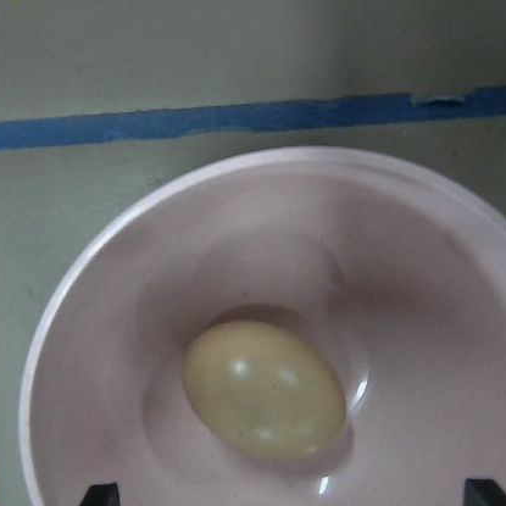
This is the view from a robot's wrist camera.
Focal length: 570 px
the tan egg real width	54 mm
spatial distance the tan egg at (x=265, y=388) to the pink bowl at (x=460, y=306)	66 mm
